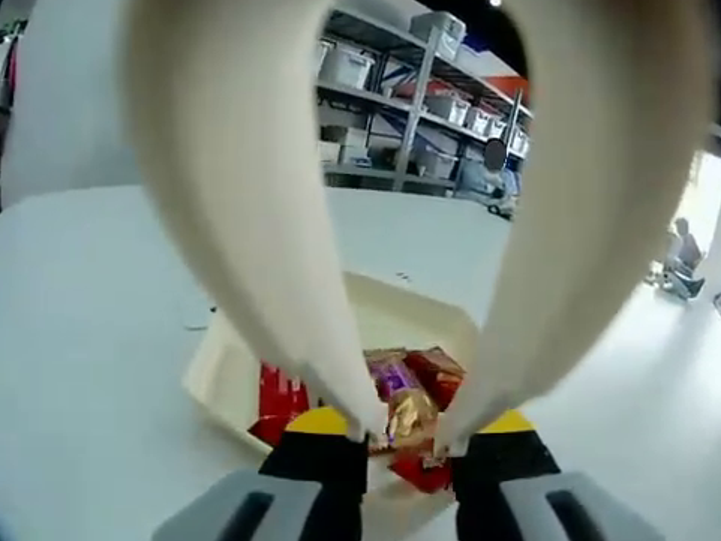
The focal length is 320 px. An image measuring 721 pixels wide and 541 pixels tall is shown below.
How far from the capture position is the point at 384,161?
2803mm

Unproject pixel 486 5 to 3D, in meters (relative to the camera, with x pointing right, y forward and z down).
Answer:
(1.179, 2.249, -2.798)

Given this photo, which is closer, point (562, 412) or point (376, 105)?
point (562, 412)

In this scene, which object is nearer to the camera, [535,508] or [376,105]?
[535,508]

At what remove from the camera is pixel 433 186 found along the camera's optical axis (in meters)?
2.650

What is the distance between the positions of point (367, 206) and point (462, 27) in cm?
247.7

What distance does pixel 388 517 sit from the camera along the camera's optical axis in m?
0.117

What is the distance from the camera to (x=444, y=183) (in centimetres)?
255.6

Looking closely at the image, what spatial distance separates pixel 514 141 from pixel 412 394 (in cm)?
393.0

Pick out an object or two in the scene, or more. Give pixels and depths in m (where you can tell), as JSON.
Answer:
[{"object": "cream tray", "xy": [230, 370], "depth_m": 0.174}, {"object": "white table", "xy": [57, 357]}, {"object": "gold-wrapped sweet", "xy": [409, 415], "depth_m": 0.148}]

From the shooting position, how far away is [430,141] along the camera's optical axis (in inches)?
120.61

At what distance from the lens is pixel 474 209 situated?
3.613 ft

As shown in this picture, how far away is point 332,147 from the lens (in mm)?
2303

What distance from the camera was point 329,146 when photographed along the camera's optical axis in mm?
2286

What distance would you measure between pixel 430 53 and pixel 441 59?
16.4 cm

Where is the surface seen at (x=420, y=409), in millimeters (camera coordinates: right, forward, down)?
(29, 152, 73)

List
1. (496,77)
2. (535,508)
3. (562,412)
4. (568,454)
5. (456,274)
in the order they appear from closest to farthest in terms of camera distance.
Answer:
(535,508) < (568,454) < (562,412) < (456,274) < (496,77)

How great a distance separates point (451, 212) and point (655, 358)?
0.730 meters
